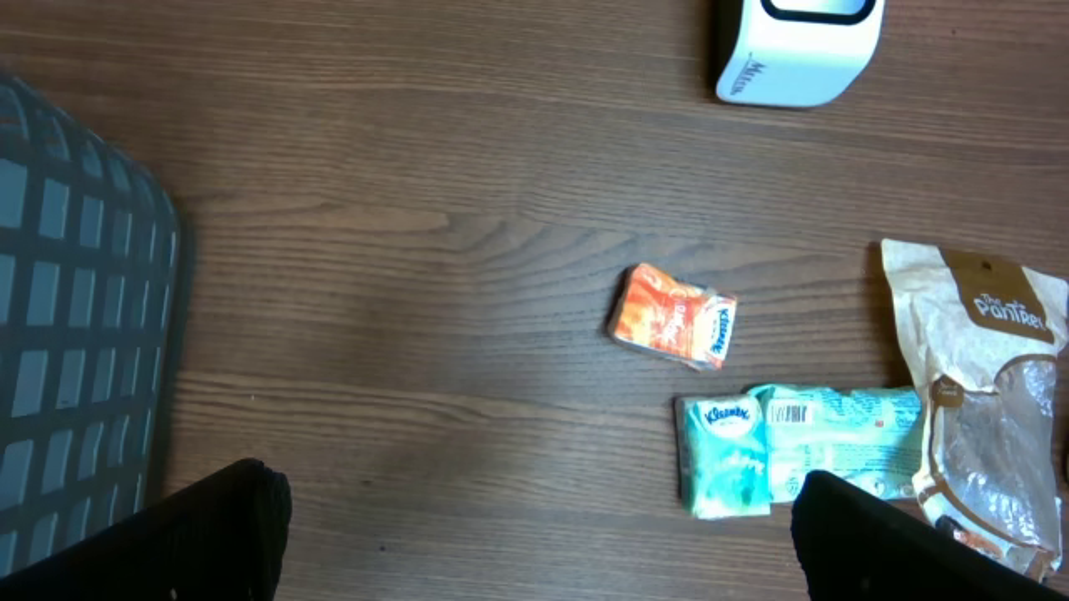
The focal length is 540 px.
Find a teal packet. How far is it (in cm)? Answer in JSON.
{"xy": [719, 423], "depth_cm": 34.5}
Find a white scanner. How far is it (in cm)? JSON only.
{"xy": [795, 59], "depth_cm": 34.2}
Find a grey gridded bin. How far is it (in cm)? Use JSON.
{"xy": [87, 211], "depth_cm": 23.9}
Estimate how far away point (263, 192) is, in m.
0.37
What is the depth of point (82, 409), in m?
0.25
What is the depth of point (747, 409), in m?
0.35
